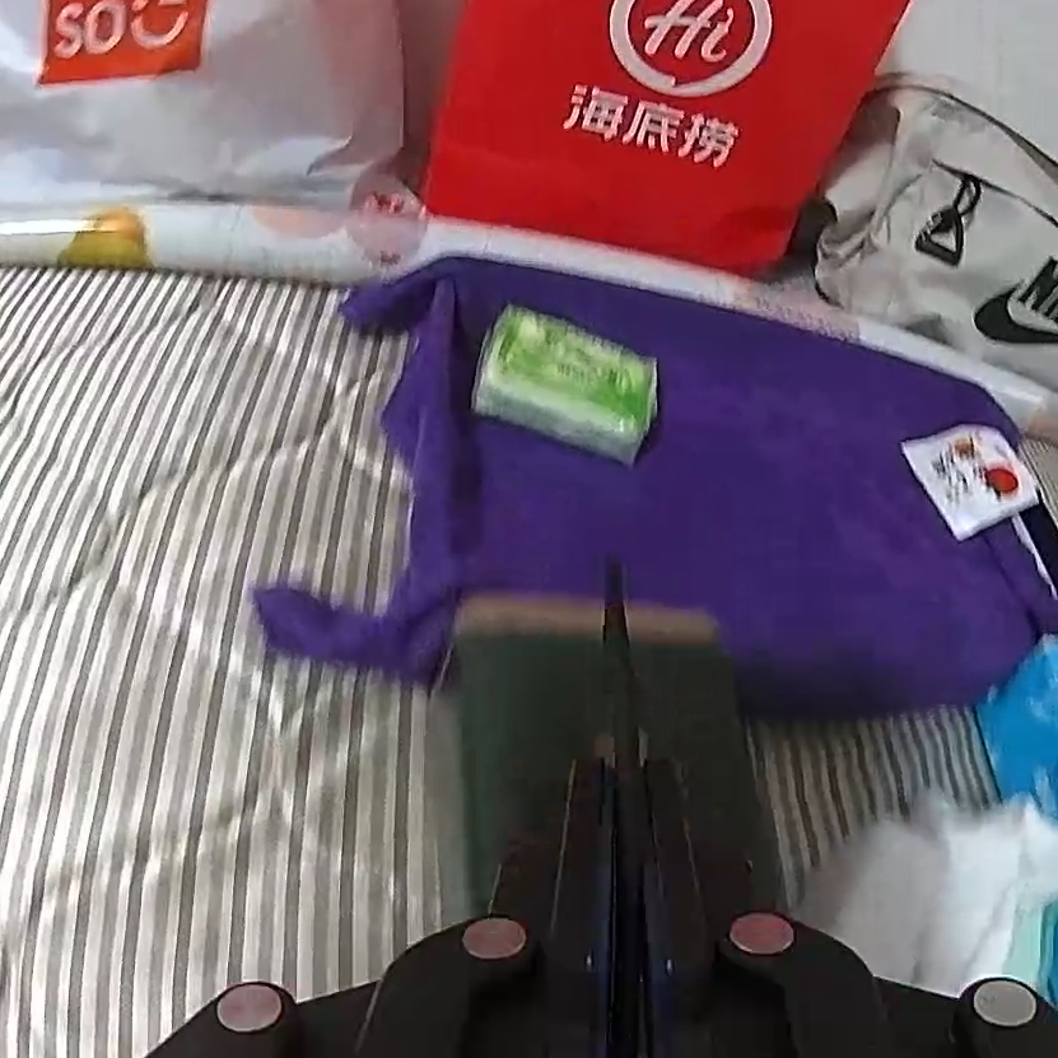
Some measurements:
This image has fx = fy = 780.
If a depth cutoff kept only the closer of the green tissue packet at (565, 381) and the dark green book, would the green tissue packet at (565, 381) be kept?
no

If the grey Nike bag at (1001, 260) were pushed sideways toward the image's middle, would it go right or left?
left

